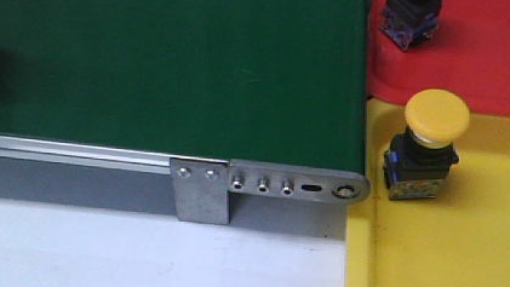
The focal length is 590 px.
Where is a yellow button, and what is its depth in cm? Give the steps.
Pixel: (435, 113)
Opposite edges: (415, 94), (457, 136)
Size in pixels = √((457 − 415)² + (136 − 94)²) = 59 px
Real size ≈ 3.6 cm
Distance = focal length × real size ÷ size in pixels = 590 × 3.6 ÷ 59 = 36.0 cm
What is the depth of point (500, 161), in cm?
42.6
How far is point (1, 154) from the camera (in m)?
0.344
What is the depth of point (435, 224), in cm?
39.6
